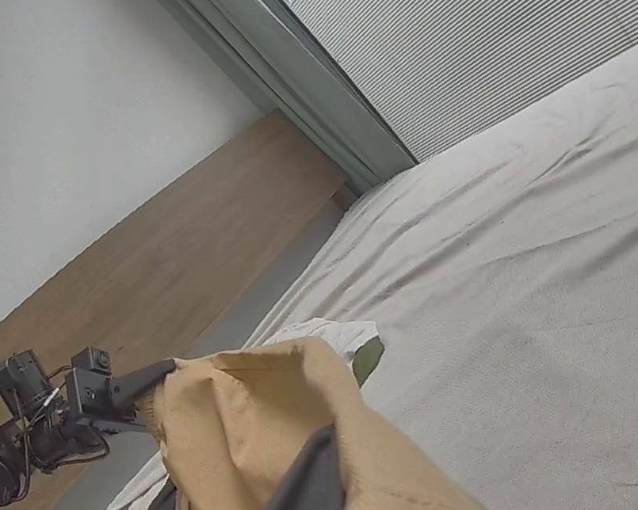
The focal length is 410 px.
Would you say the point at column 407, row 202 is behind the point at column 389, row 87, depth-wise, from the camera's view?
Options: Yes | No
No
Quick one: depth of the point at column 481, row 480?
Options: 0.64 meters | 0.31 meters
0.31 meters
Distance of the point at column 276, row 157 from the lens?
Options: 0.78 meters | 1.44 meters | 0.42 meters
1.44 meters
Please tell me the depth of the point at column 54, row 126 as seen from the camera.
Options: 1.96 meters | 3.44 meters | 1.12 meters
1.12 meters
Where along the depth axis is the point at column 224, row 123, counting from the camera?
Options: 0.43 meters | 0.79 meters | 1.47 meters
1.47 meters
